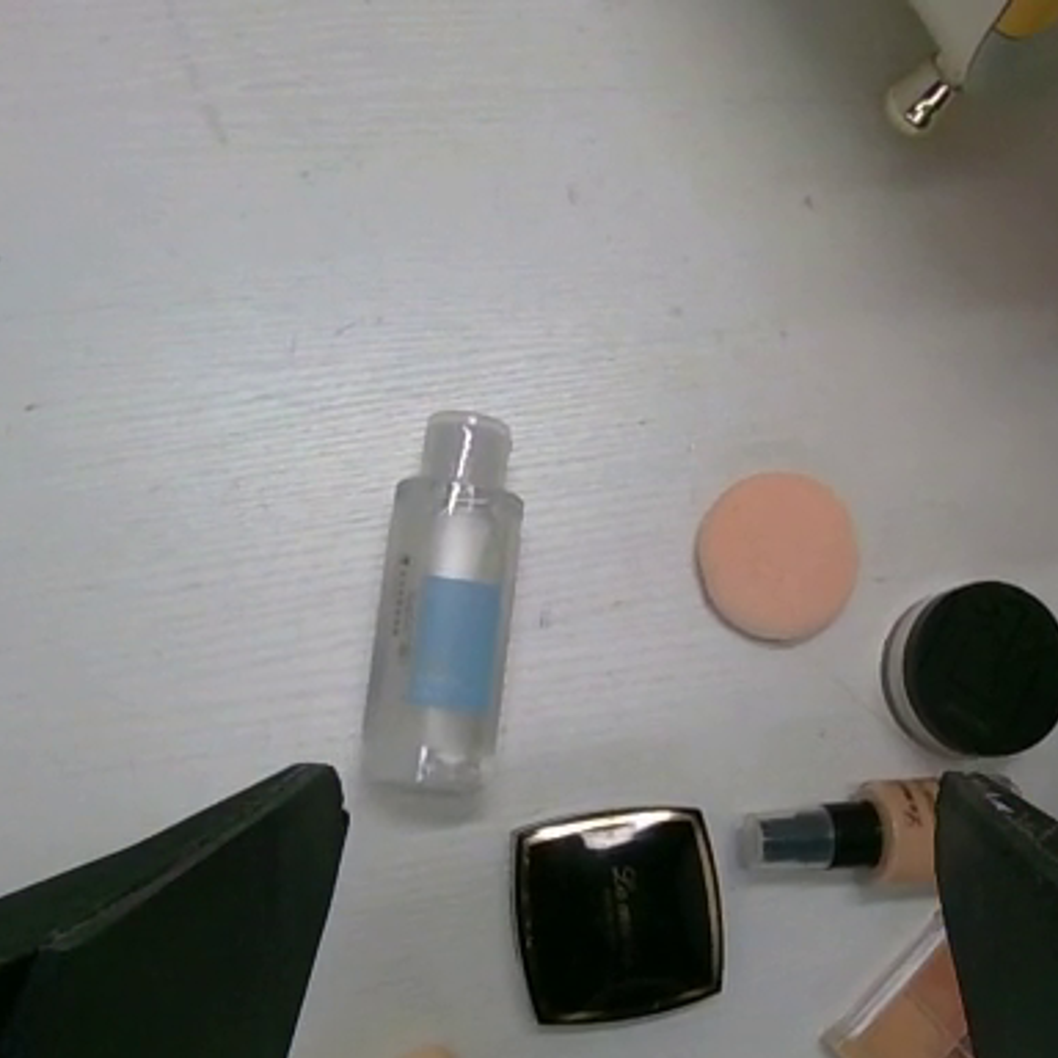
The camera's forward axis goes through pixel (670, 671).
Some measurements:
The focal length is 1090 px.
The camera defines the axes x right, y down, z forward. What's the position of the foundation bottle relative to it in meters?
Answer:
[0.061, 0.055, 0.360]
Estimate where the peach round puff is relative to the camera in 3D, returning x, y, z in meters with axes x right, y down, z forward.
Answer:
[0.037, -0.042, 0.385]
